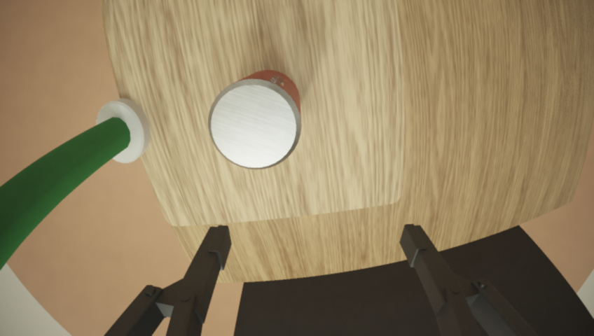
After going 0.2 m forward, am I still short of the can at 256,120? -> no
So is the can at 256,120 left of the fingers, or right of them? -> left
